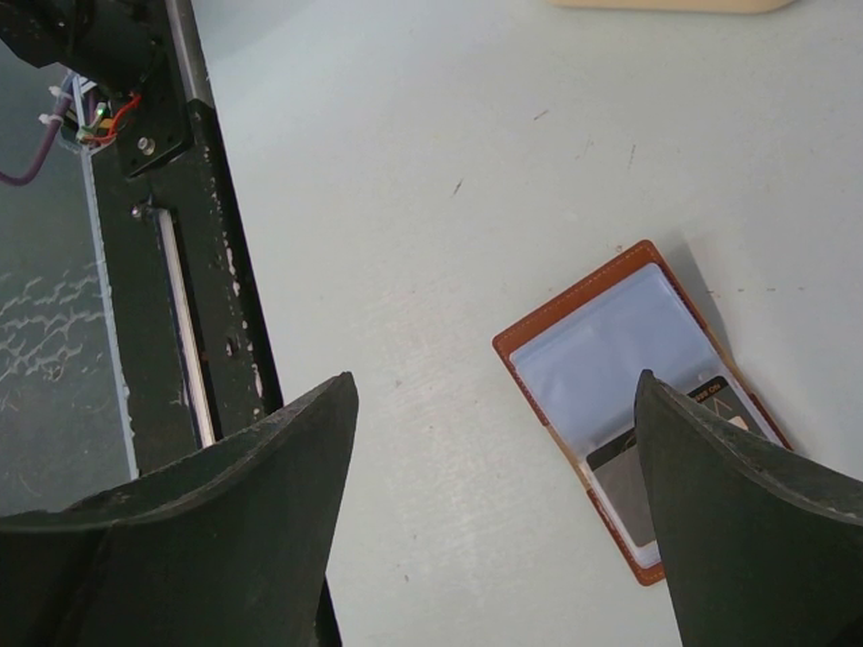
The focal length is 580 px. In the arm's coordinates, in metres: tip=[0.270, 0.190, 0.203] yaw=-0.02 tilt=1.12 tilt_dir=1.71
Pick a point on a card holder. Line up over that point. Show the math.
Card holder: at (619, 326)
Where the gripper would land: (599, 418)
Offset right in the picture ≈ 0.015 m
Offset up in the picture ≈ 0.048 m
Picture right, in the arm's axes = (cos(yaw), sin(yaw)) = (cos(-0.02), sin(-0.02)) = (1.000, -0.020)
Picture up, in the arm's axes = (-sin(yaw), cos(yaw)) = (0.020, 1.000)
Move = offset right × picture right + offset up × picture up = 0.015 × (1.000, -0.020) + 0.048 × (0.020, 1.000) = (0.016, 0.048) m
New position = tip + move = (0.270, 0.190) + (0.016, 0.048) = (0.286, 0.238) m
Distance to move = √(0.016² + 0.048²) = 0.051 m
Lined up before the move (within 0.02 m)? 0.051 ≥ 0.02, so no
